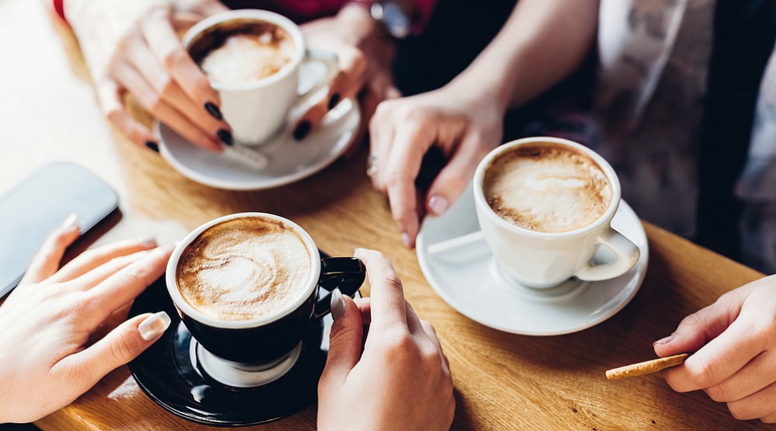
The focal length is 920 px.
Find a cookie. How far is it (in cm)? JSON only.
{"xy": [646, 366], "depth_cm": 56.2}
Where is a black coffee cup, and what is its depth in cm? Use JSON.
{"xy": [275, 324], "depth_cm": 53.1}
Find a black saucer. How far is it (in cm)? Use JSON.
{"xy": [213, 394], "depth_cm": 57.0}
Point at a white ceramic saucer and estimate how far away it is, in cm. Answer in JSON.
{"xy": [518, 300], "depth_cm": 63.7}
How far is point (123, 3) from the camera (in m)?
0.817
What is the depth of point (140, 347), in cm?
57.7
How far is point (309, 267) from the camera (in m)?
0.565
